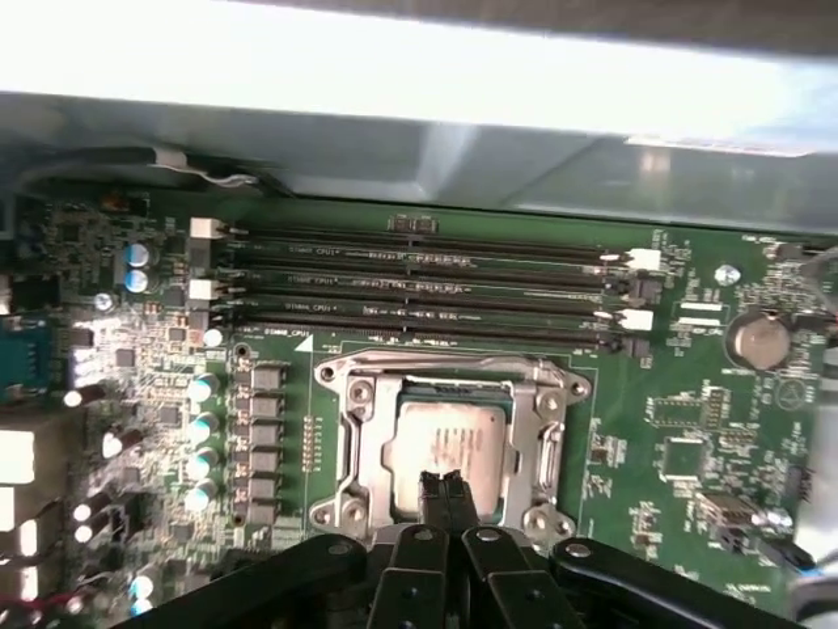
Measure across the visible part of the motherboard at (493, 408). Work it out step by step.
Real size ≈ 28.9 cm
Edge pixels: (72, 408), (815, 408)
Size in the image = 815 - 72 = 743 px
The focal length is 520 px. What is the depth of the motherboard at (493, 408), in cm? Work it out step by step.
Distance from the camera = focal length · real size / size in the image = 520 · 28.9 / 743 = 20.2 cm
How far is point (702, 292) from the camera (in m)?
0.198
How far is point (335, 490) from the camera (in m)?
0.199
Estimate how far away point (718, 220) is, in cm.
18.4
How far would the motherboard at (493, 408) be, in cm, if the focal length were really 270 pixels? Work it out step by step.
Distance from the camera = focal length · real size / size in the image = 270 · 28.9 / 743 = 10.5 cm
